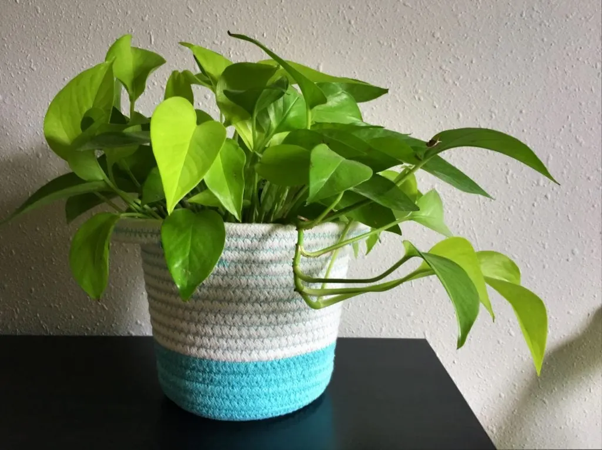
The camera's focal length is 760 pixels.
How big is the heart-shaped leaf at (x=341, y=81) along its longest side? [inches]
4.0 in
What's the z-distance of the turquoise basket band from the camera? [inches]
22.9 in
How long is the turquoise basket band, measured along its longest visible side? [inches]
5.2 in
